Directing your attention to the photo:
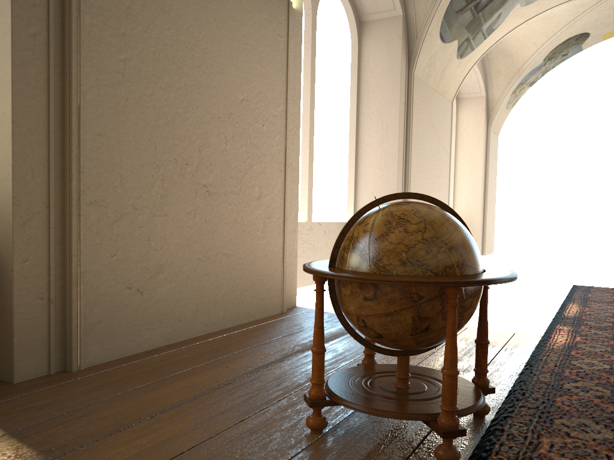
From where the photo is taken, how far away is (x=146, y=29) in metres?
4.73

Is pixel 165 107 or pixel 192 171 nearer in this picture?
pixel 165 107

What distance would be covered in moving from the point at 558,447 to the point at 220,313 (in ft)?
12.2

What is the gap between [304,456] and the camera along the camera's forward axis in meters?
2.84

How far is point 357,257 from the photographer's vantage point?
2.99 m

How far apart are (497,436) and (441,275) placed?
41.9 inches

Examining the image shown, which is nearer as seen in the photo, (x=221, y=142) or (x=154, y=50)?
(x=154, y=50)

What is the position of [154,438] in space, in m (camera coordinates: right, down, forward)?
(-0.87, 1.13, 3.02)

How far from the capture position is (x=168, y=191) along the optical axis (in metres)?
5.05

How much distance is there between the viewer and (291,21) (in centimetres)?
678

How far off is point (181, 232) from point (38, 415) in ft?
7.49

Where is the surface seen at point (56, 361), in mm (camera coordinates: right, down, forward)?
(-1981, 955, 4197)

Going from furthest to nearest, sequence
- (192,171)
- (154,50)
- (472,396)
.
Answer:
(192,171) → (154,50) → (472,396)

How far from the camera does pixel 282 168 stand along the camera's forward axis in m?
6.77

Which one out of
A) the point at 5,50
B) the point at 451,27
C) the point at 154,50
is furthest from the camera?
the point at 451,27

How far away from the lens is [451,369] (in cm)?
274

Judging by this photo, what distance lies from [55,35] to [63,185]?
1.15 m

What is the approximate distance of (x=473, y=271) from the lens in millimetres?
2954

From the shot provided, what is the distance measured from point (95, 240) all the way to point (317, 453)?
2591 mm

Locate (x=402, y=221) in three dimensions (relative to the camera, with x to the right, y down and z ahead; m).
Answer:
(0.53, -0.10, 2.97)

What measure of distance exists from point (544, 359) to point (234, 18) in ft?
15.3

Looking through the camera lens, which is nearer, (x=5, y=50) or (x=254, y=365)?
(x=5, y=50)

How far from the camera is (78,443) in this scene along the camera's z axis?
2937mm
